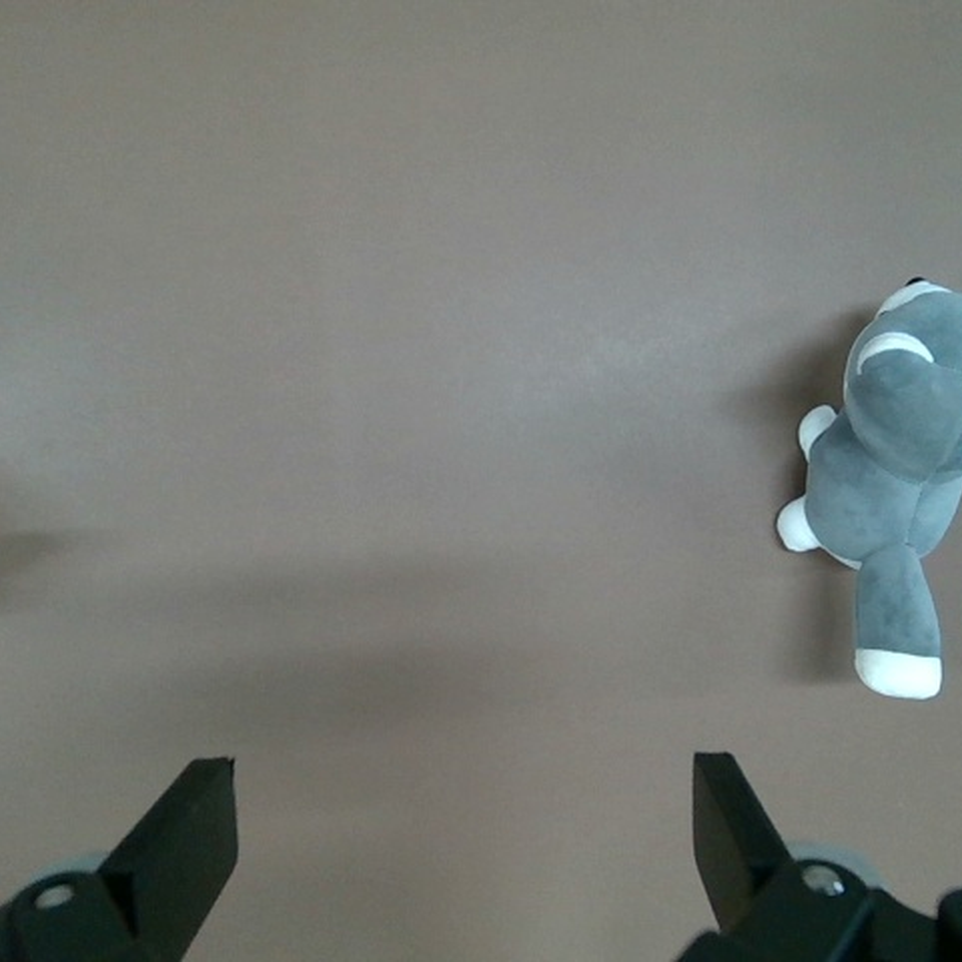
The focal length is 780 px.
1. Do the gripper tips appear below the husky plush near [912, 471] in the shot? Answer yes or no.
Yes.
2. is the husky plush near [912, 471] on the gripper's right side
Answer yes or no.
yes
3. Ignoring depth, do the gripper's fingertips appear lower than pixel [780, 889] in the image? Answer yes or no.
No.
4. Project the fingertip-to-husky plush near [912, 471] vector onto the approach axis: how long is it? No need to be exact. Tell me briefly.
Something like 329 mm.
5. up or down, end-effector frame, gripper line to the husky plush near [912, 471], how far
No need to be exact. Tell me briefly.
It's 29 mm up.
